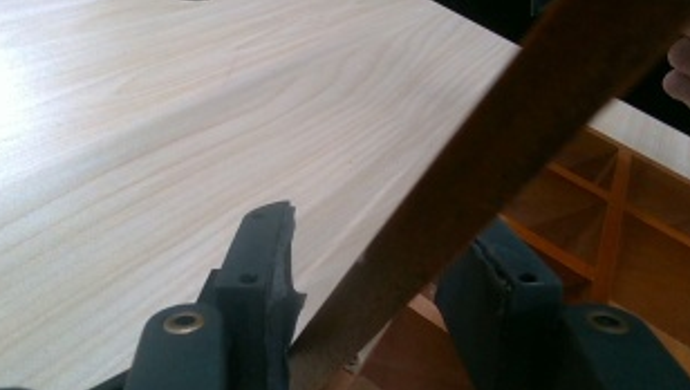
<question>Which is nearer to the camera, would you say: the spot at <182, 34> or the spot at <314, 16>?</question>
<answer>The spot at <182, 34></answer>
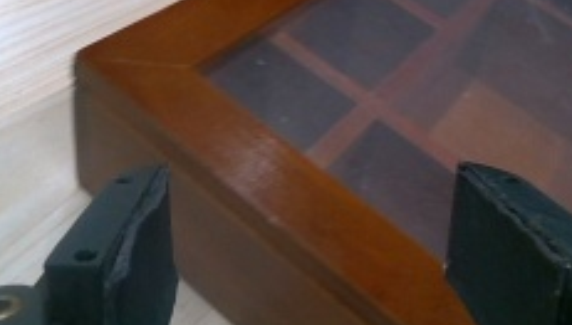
<question>Which is nearer to the camera, would you say: the spot at <23, 241> or the spot at <521, 107>?</question>
<answer>The spot at <23, 241></answer>
